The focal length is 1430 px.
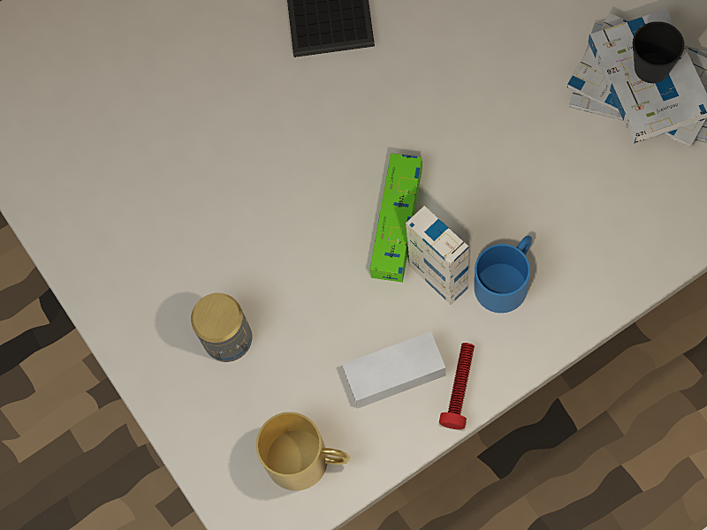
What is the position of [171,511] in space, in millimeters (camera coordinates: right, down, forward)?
(-352, 475, 2751)

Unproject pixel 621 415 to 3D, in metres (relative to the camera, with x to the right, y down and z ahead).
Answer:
(0.518, 0.291, 2.753)

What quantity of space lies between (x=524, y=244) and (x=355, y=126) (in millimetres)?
346

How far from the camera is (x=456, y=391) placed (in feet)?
6.711

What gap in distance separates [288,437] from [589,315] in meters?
0.476

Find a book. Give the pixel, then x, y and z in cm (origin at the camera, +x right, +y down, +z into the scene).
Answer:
[642, 97], at (43.7, -25.4, 215.9)

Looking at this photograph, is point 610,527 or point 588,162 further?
point 610,527

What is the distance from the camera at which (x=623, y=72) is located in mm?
2176

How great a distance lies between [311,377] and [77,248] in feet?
1.380

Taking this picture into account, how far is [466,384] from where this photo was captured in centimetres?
205.7

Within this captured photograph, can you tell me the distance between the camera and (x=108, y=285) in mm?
2167

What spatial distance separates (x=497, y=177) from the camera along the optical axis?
2.182m

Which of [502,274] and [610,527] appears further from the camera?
[610,527]

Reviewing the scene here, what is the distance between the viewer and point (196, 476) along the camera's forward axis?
2.057 metres

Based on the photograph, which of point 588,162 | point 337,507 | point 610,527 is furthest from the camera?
point 610,527

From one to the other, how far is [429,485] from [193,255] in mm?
810

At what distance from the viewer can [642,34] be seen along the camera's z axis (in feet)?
6.993

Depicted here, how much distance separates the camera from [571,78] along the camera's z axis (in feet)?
7.235
